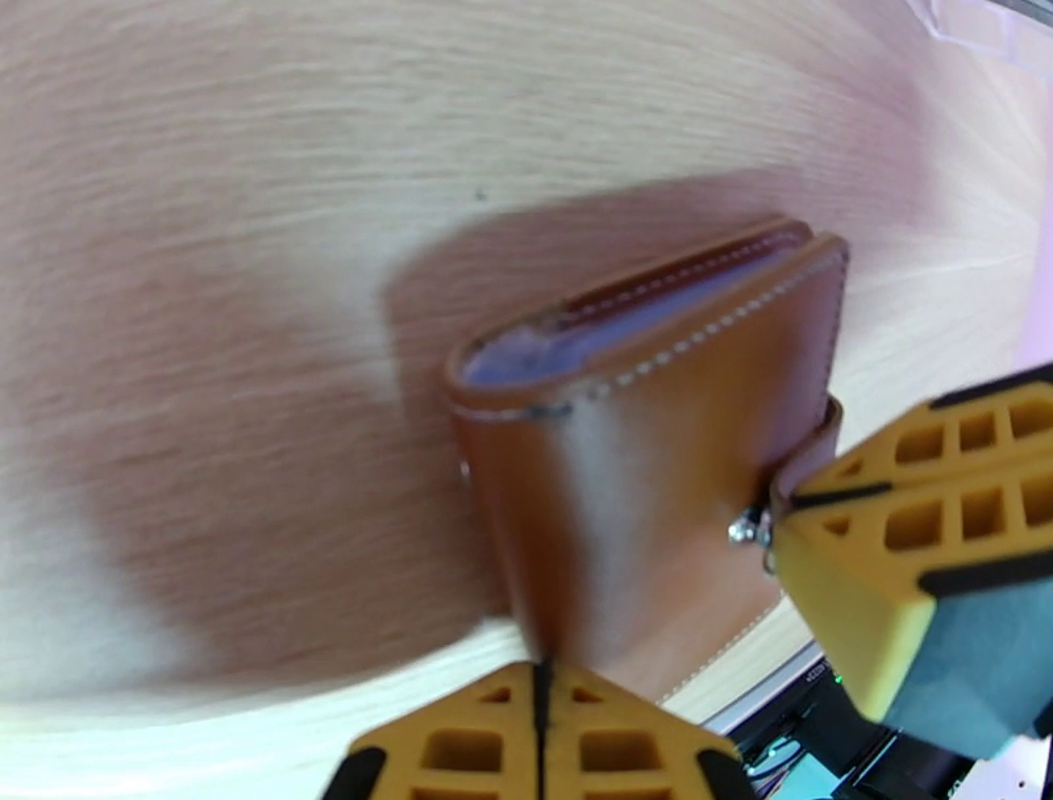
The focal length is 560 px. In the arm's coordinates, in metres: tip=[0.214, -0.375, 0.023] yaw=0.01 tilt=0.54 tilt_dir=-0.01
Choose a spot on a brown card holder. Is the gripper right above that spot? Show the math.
Brown card holder: at (631, 412)
Spot straight below the gripper: (501, 628)
Offset right in the image: about 0.010 m
Offset up in the image: about 0.053 m
Image right, in the arm's axes = (cos(yaw), sin(yaw)) = (cos(0.01), sin(0.01)) = (1.000, 0.010)
Image up, in the arm's axes = (-sin(yaw), cos(yaw)) = (-0.010, 1.000)
Move = offset right * image right + offset up * image up = 0.010 * (1.000, 0.010) + 0.053 * (-0.010, 1.000) = (0.009, 0.053) m
Goal = tip + move = (0.214, -0.375) + (0.009, 0.053) = (0.223, -0.322) m
Distance to move = sqrt(0.009^2 + 0.053^2) = 0.054 m
Lined up (within 0.02 m)? 0.054 >= 0.02, so no
